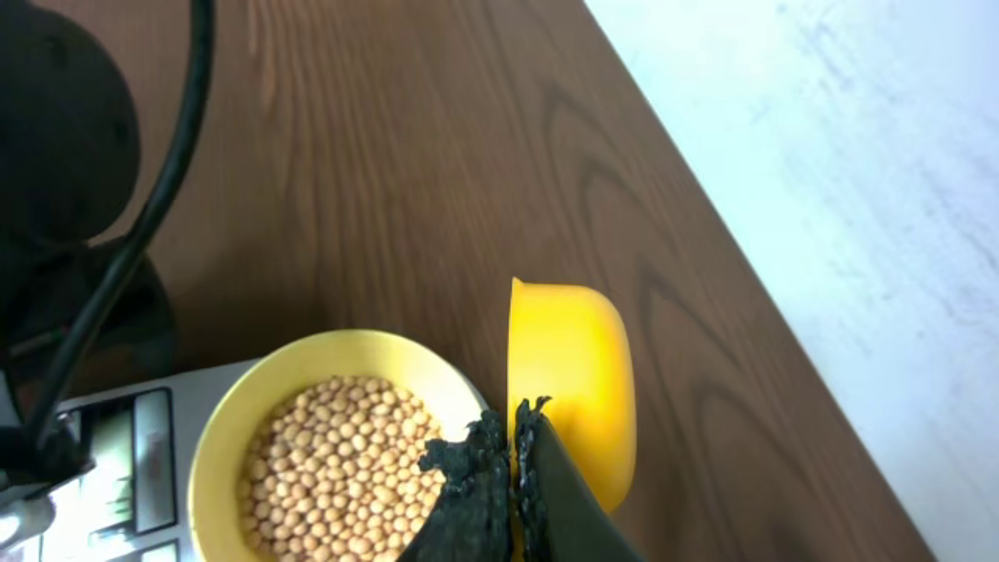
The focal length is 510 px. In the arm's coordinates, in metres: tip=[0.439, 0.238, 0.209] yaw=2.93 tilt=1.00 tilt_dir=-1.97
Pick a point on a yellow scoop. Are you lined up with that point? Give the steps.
Yellow scoop: pixel (567, 356)
Spot straight below the gripper: (396, 533)
Error right in the image ~ 0.016 m
Error up in the image ~ 0.024 m
Image right, in the arm's axes = (cos(yaw), sin(yaw)) = (cos(2.93), sin(2.93)) = (-0.978, 0.210)
Image up, in the arm's axes = (-sin(yaw), cos(yaw)) = (-0.210, -0.978)
Move = error right * image right + error up * image up = 0.016 * (-0.978, 0.210) + 0.024 * (-0.210, -0.978) = (-0.021, -0.020) m
Goal = tip + move = (0.439, 0.238) + (-0.021, -0.020) = (0.418, 0.218) m
Length of the move = sqrt((-0.021)**2 + (-0.020)**2) = 0.029 m
Lined up (within 0.02 m)? 0.029 >= 0.02, so no
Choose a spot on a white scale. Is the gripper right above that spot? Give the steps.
White scale: pixel (119, 523)
Spot straight below the gripper: (396, 533)
Error right in the image ~ -0.122 m
Error up in the image ~ 0.005 m
Image right, in the arm's axes = (cos(yaw), sin(yaw)) = (cos(2.93), sin(2.93)) = (-0.978, 0.210)
Image up, in the arm's axes = (-sin(yaw), cos(yaw)) = (-0.210, -0.978)
Move = error right * image right + error up * image up = -0.122 * (-0.978, 0.210) + 0.005 * (-0.210, -0.978) = (0.118, -0.031) m
Goal = tip + move = (0.439, 0.238) + (0.118, -0.031) = (0.557, 0.207) m
Length of the move = sqrt(0.118**2 + (-0.031)**2) = 0.122 m
Lined up (within 0.02 m)? 0.122 >= 0.02, so no
